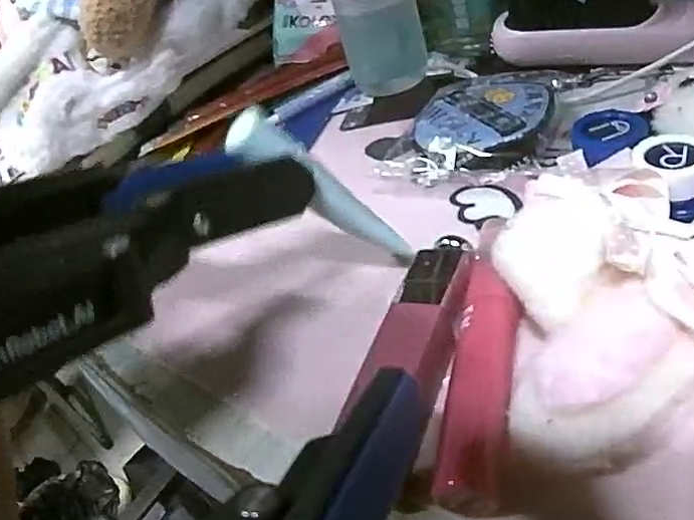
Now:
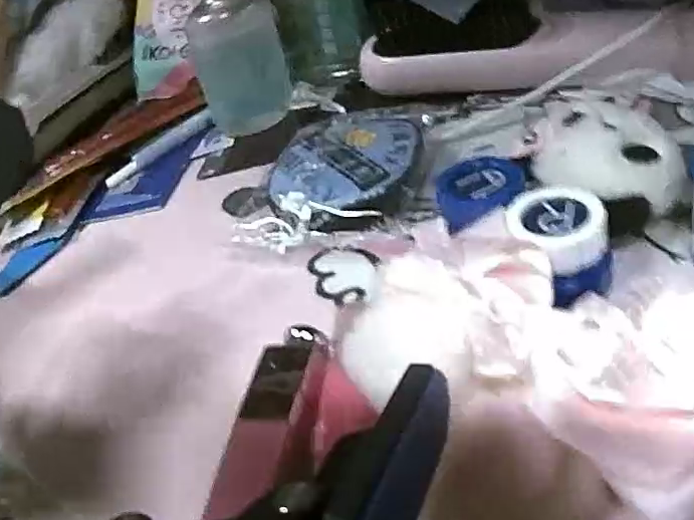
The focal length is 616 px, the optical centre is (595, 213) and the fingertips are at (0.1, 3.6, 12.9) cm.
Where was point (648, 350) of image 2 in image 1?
out of view
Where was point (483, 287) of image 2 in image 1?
[615, 200]
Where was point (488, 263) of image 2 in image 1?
[619, 184]
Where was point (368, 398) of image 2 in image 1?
[512, 286]
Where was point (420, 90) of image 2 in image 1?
[548, 62]
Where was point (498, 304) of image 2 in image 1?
[627, 214]
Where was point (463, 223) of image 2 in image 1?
[595, 159]
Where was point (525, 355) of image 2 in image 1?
[647, 253]
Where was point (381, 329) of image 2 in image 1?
[531, 226]
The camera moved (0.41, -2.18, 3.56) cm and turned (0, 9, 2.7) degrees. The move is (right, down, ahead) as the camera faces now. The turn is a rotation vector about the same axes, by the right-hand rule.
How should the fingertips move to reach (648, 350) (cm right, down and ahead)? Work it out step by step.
In image 1: out of view, so can't triangulate
Estimated depth ≈ 14.4 cm
Right of the camera = (x - centre x) · depth / focal length = (648 - 595) · 14.4 / 616 = 1.2 cm
Down from the camera = (y - centre y) · depth / focal length = (350 - 213) · 14.4 / 616 = 3.2 cm
Offset = (right, down, depth) - fingertips = (1.2, 3.2, 14.4) - (0.1, 3.6, 12.9) = (1.1, -0.4, 1.5) cm
Between the fingers? no
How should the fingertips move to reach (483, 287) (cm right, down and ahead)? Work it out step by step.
In image 1: (615, 200)
Lens distortion: small
Corrected for the turn = (615, 200) rotated by (0, -9, -2.7) degrees = (517, 201)
Shift in y = 201 - 287 = -86 px
Pixels from centre = 201 - 213 = -12 px
Depth = (focal length · move down - pixels from centre · move ahead) / shift = (616 · (-2.18) - (-12) · 3.56) / (-86) = (-1342.88 - (-42.72)) / (-86) = -1300.16 / (-86) = 15.1 cm
Right of the camera = (x - centre x) · depth / focal length = (483 - 595) · 15.1 / 616 = -2.7 cm
Down from the camera = (y - centre y) · depth / focal length = (287 - 213) · 15.1 / 616 = 1.8 cm
Offset = (right, down, depth) - fingertips = (-2.7, 1.8, 15.1) - (0.1, 3.6, 12.9) = (-2.8, -1.8, 2.2) cm
Between the fingers? no
